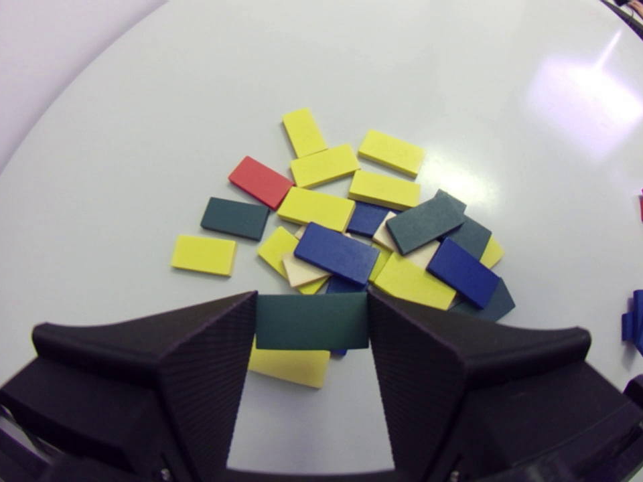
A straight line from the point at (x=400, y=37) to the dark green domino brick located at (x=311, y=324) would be 26 cm long.
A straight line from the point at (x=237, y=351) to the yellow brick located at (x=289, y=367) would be 6 cm long.
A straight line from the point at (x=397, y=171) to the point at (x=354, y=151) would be 3 cm long.
